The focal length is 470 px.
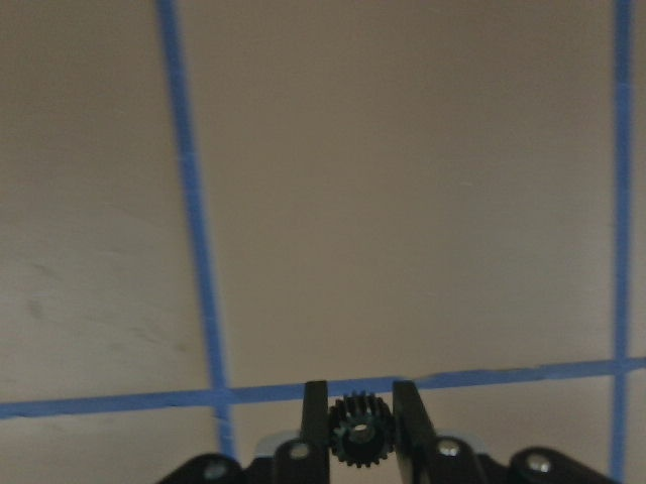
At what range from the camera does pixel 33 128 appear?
0.808 ft

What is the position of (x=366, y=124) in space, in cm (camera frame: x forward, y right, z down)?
(25.5, 2.3, -6.4)

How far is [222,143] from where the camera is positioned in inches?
9.95

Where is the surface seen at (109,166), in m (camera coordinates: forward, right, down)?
(0.252, -0.116, -0.040)

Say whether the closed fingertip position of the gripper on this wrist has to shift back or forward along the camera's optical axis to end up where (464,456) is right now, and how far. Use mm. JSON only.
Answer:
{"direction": "back", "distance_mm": 56}

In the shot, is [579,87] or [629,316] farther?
[629,316]

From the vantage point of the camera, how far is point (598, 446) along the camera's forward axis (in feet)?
0.968

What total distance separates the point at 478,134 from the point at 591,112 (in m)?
0.065

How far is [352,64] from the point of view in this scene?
0.816 feet

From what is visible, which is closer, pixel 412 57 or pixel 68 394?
pixel 412 57

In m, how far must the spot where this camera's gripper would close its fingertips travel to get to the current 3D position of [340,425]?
0.034

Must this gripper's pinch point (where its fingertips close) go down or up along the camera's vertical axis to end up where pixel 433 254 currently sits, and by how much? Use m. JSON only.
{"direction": "up", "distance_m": 0.050}

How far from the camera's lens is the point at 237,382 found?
10.86 inches

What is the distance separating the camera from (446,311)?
0.275 metres

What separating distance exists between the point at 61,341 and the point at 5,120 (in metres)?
0.124

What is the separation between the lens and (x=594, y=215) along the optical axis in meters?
0.270

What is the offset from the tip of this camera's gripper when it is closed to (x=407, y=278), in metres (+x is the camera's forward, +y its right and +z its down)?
(0.110, 0.036, -0.036)

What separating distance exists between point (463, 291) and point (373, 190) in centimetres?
8.0

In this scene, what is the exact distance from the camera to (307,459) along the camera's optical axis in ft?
0.360

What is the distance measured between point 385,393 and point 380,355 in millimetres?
25

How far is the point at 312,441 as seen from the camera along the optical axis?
0.116 meters

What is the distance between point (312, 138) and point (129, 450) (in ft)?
0.699

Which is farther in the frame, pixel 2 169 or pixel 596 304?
pixel 596 304

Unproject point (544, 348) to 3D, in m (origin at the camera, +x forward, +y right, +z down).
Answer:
(0.282, 0.132, 0.064)

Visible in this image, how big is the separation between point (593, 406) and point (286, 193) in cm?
23.0
